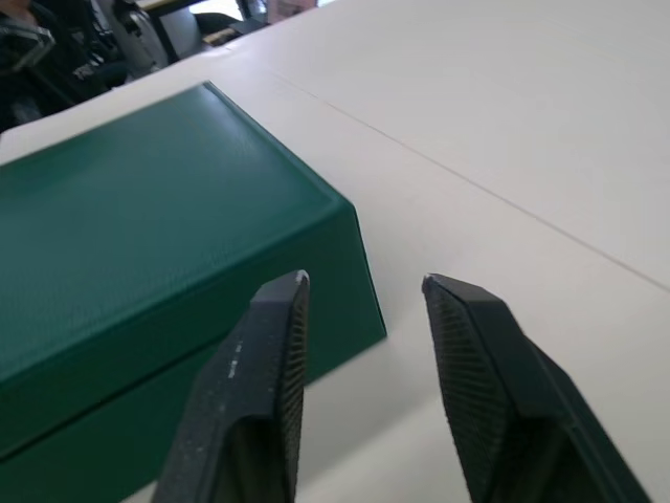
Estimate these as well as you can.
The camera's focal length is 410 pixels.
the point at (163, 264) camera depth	5.7 in
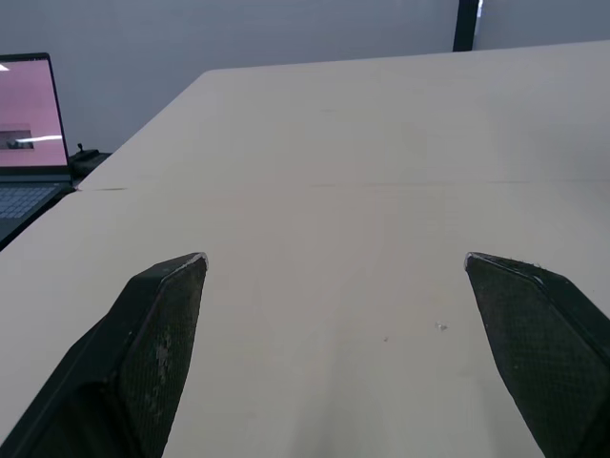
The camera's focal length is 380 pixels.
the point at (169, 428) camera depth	2.8 in
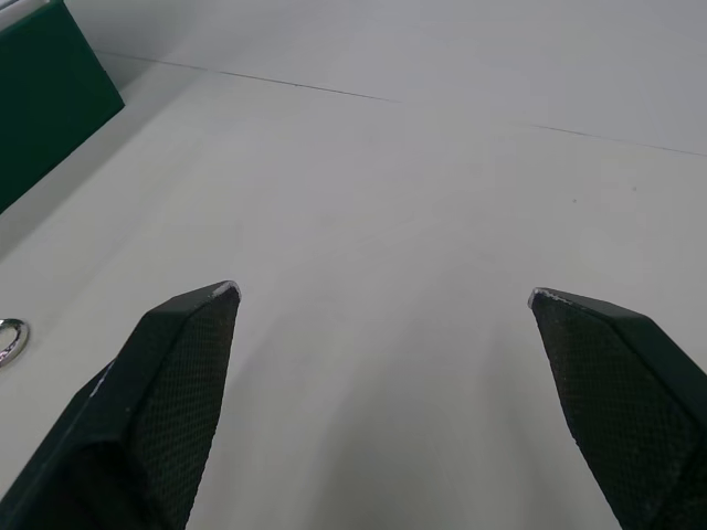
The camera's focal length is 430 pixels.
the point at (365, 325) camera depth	5.5 in
